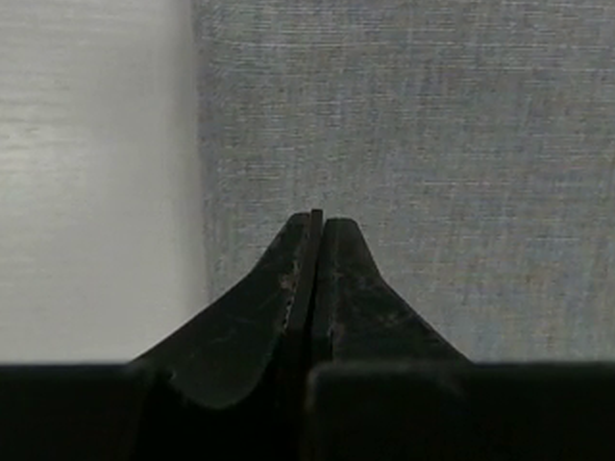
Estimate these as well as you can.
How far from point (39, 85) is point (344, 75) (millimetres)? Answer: 75 millimetres
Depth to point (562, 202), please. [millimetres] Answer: 214 millimetres
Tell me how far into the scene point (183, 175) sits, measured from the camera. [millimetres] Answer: 197 millimetres
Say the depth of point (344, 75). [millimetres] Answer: 189 millimetres
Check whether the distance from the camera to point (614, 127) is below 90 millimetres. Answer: no
